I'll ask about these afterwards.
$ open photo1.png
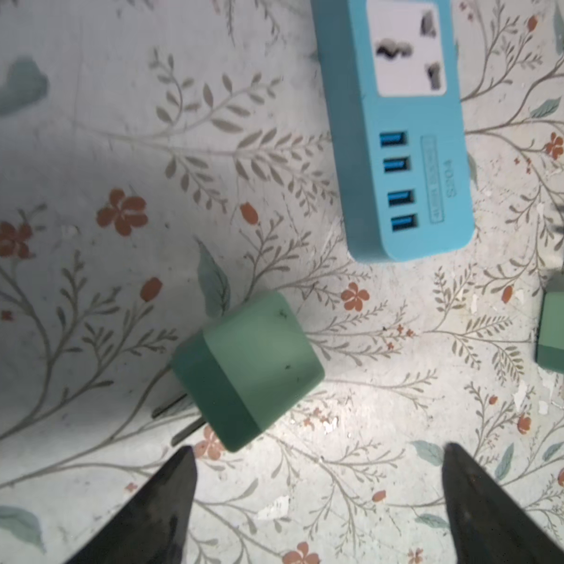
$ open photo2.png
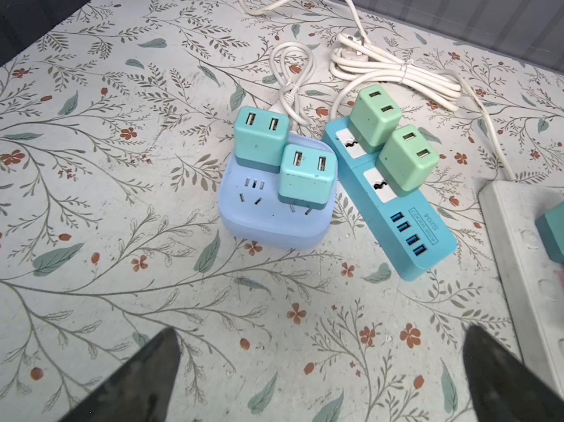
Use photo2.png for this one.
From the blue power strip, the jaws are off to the left as seen in the photo.
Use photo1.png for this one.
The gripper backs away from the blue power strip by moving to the left.
